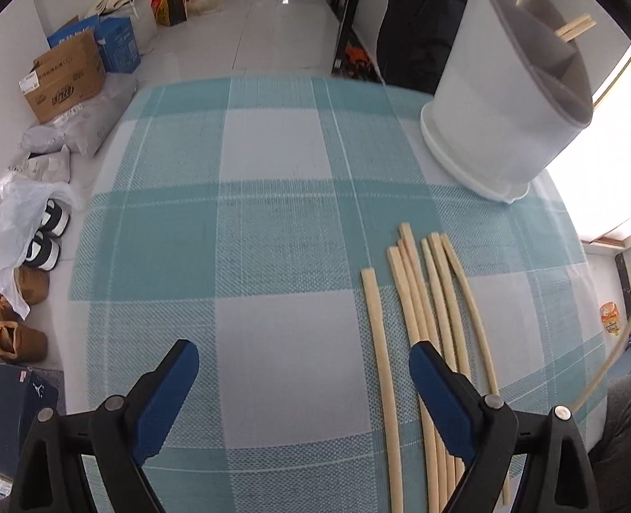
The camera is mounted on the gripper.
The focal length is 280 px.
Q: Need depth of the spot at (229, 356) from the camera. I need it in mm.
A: It's roughly 120 mm from the lens.
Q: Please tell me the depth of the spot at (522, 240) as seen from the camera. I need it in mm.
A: The spot at (522, 240) sits about 181 mm away.
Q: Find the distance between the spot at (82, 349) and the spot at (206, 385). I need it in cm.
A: Roughly 7.5 cm.
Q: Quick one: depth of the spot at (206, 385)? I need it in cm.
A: 11.2 cm or so.
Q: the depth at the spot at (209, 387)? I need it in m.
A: 0.112 m, roughly.
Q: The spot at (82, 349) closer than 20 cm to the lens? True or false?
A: True
